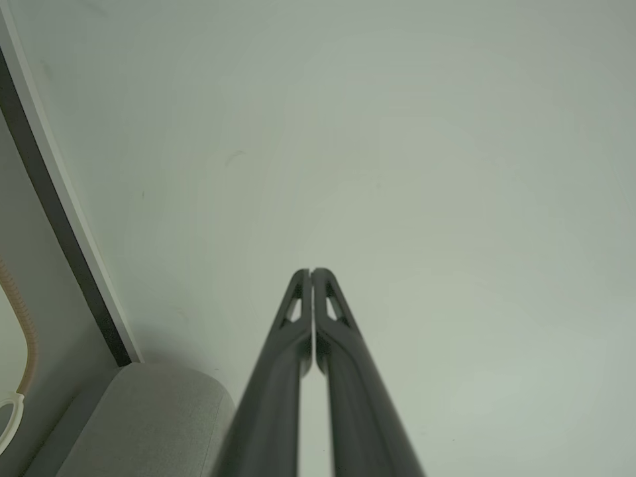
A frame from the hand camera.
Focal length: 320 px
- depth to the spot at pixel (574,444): 96 cm.
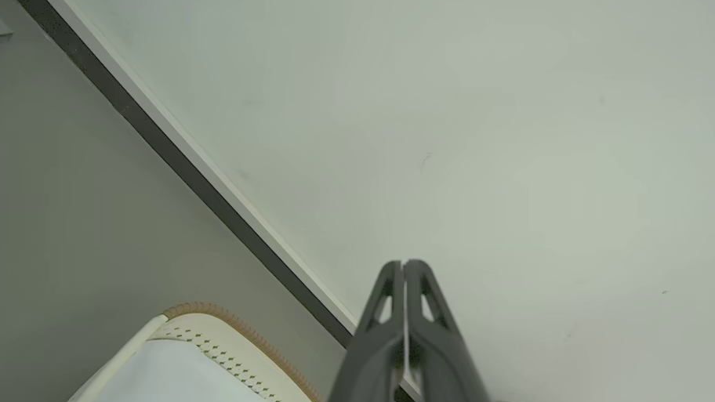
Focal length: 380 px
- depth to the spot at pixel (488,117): 52 cm.
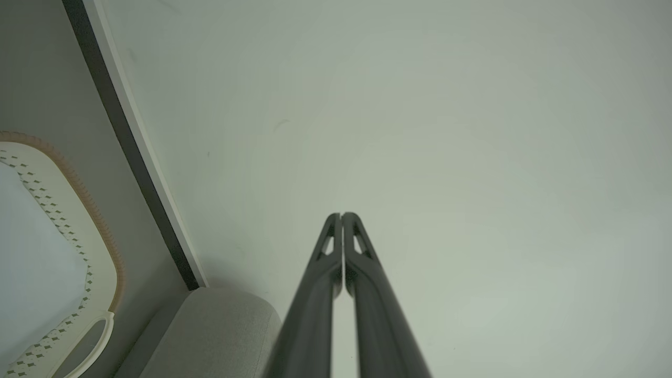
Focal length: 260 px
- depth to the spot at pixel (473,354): 99 cm.
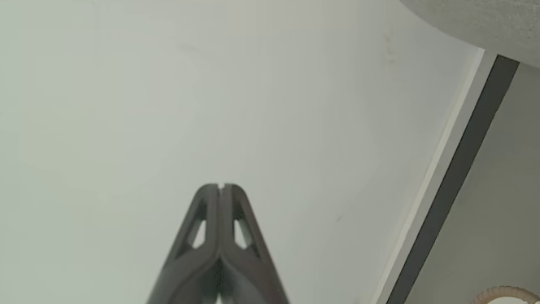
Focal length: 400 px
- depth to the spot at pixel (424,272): 77 cm.
